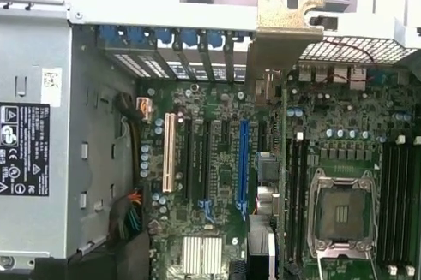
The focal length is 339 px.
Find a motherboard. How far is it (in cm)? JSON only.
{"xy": [206, 258], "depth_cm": 37.9}
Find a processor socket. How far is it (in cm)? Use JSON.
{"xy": [344, 212], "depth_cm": 38.5}
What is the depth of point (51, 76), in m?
0.230
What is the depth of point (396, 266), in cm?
38.0
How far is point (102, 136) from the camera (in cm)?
29.2
